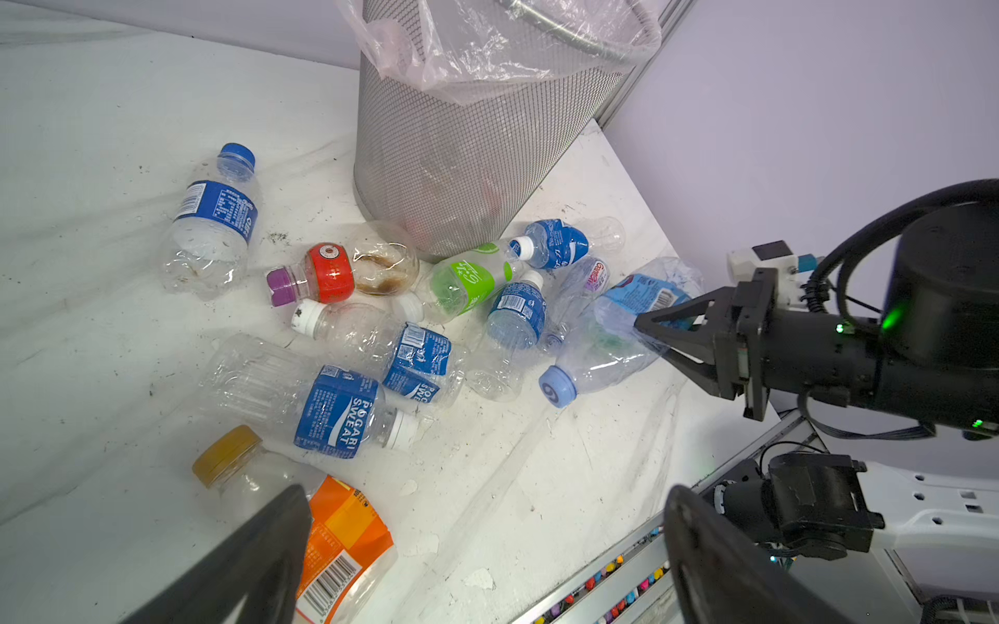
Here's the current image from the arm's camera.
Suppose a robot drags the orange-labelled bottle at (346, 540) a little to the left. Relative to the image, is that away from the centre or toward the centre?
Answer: Away from the centre.
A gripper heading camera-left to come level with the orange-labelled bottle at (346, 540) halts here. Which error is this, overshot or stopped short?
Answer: Stopped short.
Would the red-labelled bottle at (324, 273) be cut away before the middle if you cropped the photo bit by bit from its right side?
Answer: No.
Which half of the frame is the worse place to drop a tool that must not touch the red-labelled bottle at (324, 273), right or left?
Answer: Left.
